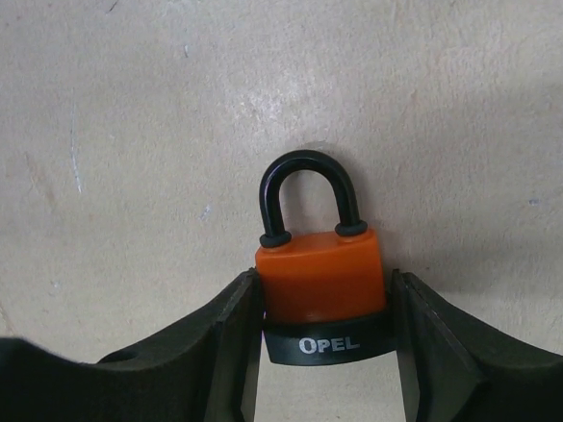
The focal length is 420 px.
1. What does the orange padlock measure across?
Around 0.040 m.
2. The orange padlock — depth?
Around 0.138 m.
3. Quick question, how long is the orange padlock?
Around 0.070 m.
